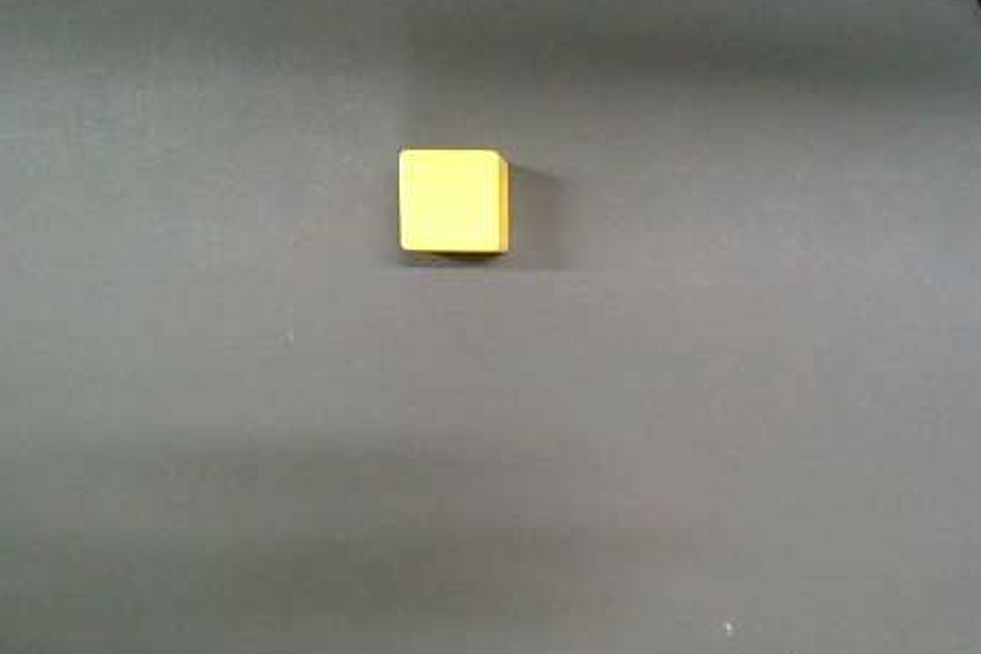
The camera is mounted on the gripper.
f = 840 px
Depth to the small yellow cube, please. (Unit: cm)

41.9cm.

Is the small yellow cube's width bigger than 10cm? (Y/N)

N

